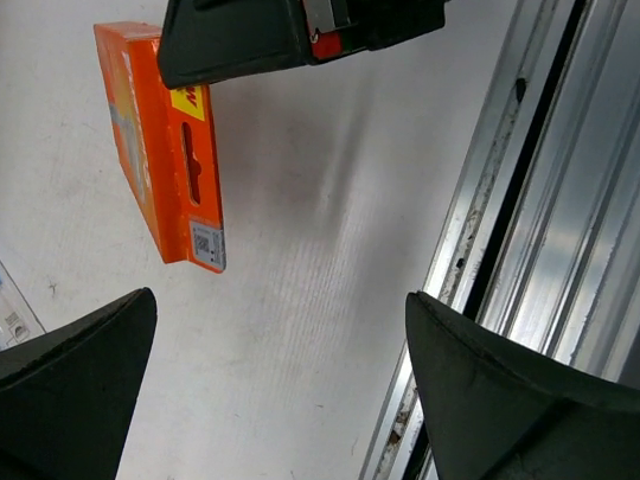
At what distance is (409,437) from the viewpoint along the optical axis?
32.7 cm

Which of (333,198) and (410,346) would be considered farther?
(333,198)

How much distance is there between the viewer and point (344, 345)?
33.2 cm

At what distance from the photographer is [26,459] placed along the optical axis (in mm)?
76

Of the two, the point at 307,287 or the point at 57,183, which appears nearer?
the point at 307,287

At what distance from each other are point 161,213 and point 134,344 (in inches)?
3.42

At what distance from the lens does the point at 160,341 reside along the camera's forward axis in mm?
363

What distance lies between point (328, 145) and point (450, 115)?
0.08 meters

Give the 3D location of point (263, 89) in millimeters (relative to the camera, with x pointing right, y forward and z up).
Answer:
(-41, 337, 109)

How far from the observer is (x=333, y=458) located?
0.34m

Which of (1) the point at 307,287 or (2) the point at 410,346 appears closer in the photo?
(2) the point at 410,346

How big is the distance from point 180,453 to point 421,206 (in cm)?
26.6

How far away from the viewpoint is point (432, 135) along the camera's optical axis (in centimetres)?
31.5

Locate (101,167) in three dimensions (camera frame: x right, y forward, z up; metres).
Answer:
(-0.177, 0.369, 0.059)

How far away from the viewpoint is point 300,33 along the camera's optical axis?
4.25 inches

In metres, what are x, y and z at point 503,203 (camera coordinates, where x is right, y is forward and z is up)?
(0.120, 0.310, 0.024)

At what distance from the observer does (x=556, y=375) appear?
0.08m

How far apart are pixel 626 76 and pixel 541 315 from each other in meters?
0.15

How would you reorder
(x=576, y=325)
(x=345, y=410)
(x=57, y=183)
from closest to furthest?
(x=576, y=325), (x=345, y=410), (x=57, y=183)

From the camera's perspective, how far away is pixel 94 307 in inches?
14.77

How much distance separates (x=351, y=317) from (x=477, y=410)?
0.24 metres

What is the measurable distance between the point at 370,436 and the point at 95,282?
9.77 inches

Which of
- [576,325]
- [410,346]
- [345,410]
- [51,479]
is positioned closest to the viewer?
[51,479]
